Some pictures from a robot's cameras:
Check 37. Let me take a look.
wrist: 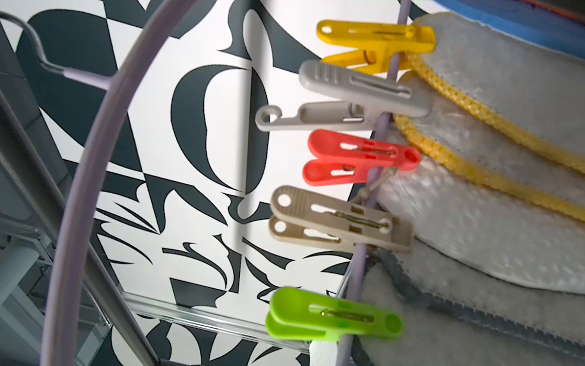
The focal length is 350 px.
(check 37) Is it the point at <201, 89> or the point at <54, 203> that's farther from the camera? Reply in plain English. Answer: Farther: the point at <201, 89>
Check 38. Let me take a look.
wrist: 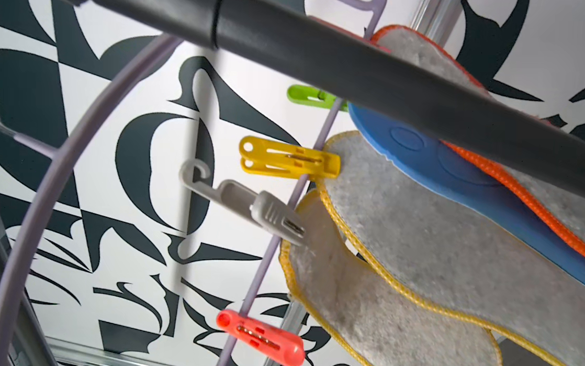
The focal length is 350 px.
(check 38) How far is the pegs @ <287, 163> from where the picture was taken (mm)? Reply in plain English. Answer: The depth is 192 millimetres.
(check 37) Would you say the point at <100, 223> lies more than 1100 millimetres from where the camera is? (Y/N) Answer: N
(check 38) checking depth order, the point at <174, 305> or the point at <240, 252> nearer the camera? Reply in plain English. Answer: That would be the point at <240, 252>.
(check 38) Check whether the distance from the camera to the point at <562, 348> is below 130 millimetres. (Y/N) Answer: N
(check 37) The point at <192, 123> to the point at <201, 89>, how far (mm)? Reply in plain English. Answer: The distance is about 57 millimetres.
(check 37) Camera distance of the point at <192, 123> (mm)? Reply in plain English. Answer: 517 millimetres from the camera.
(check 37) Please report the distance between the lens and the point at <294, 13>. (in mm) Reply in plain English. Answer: Somewhere near 387 millimetres.
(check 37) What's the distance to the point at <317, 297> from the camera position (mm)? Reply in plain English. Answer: 99 millimetres, roughly.
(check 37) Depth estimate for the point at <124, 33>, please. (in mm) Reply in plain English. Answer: Estimated at 448 millimetres.
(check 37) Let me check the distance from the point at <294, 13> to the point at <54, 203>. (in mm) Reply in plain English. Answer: Straight line: 277 millimetres.
